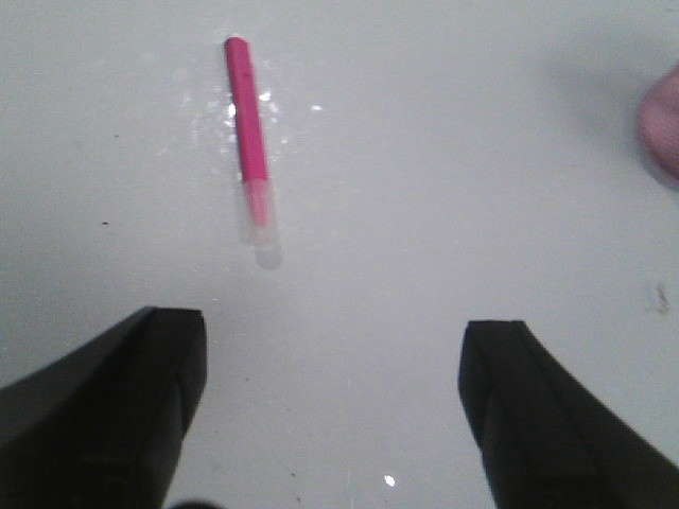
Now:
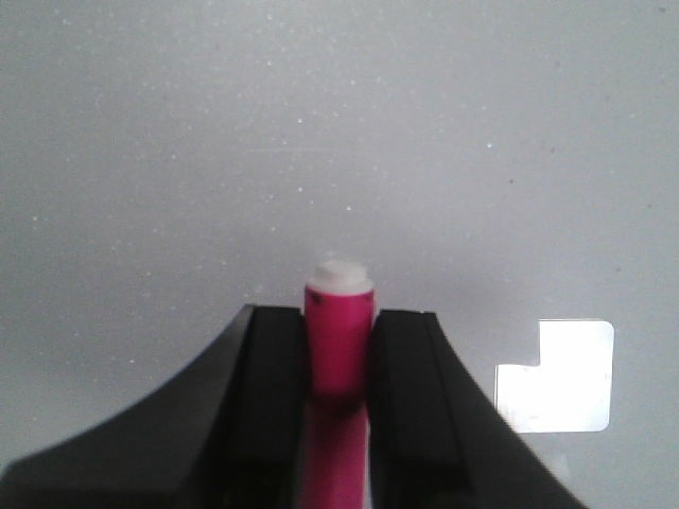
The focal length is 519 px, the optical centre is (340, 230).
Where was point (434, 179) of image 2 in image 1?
[274, 17]
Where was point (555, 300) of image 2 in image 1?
[326, 53]
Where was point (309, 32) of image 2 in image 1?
out of view
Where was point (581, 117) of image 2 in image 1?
out of view
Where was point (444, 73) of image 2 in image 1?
out of view
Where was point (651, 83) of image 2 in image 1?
out of view
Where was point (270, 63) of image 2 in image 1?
out of view
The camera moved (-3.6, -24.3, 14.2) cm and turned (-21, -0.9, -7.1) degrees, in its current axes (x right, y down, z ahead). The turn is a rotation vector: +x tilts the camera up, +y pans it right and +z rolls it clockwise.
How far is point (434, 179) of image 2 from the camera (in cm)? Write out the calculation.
Match in image 1: (274, 17)
Lens distortion: small
With the camera's turn undone = (274, 17) rotated by (21, 0.9, 7.1) degrees = (314, -267)
Shift in y = -267 - 179 = -446 px
Pixels from centre = -267 - 230 = -497 px
Depth = (focal length * move down - pixels from centre * move ahead) / shift = (519 * (-24.3) - (-497) * 14.2) / (-446) = (-12611.7 - (-7057.4)) / (-446) = -5554.3 / (-446) = 12.5 cm
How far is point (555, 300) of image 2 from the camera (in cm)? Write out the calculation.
Match in image 1: (326, 53)
Lens distortion: small
With the camera's turn undone = (326, 53) rotated by (21, 0.9, 7.1) degrees = (373, -202)
Shift in y = -202 - 300 = -502 px
Pixels from centre = -202 - 230 = -432 px
Depth = (focal length * move down - pixels from centre * move ahead) / shift = (519 * (-24.3) - (-432) * 14.2) / (-502) = (-12611.7 - (-6134.4)) / (-502) = -6477.3 / (-502) = 12.9 cm
